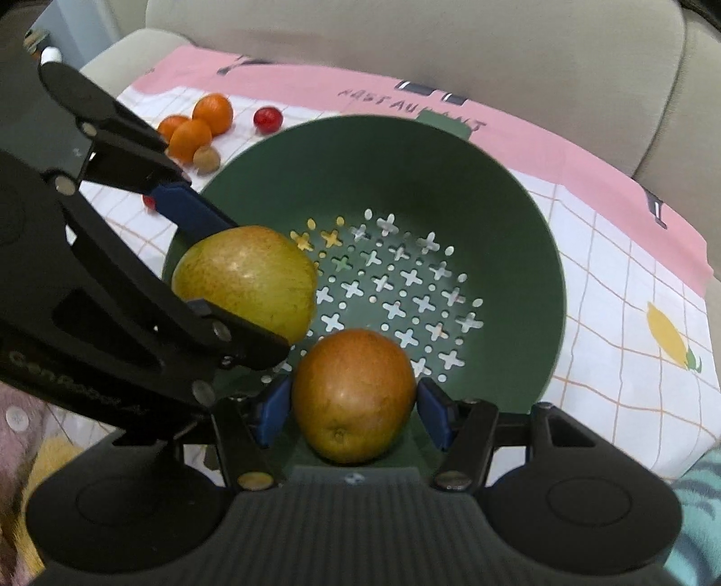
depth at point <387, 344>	5.4 in
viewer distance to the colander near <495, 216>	6.7 in
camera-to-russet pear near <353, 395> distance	4.7 in
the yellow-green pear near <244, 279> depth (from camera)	5.0 in
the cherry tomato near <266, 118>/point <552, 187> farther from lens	the cherry tomato near <266, 118>
